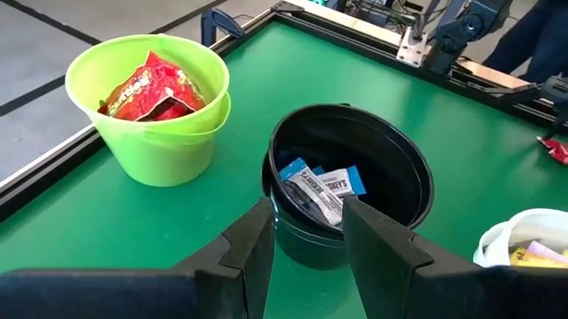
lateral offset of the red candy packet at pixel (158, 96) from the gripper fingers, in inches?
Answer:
Close to 5.2 in left.
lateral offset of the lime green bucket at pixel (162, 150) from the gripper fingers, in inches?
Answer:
Close to 4.9 in left.
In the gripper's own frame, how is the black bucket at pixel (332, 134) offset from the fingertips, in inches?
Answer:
Go 1.6 in right, 1.0 in down and 8.4 in forward.
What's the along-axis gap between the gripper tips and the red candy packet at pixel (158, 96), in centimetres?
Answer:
17.9 cm or so.
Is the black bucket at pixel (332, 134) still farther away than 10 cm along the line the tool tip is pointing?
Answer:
Yes.
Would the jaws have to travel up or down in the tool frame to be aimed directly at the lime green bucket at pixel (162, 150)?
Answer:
Shift down.
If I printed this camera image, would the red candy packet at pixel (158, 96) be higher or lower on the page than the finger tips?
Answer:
In the camera image, the red candy packet at pixel (158, 96) appears higher than the finger tips.
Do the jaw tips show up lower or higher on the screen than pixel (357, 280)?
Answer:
The jaw tips are higher in the picture.
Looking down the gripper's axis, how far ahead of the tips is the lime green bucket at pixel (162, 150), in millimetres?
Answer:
155 mm ahead.
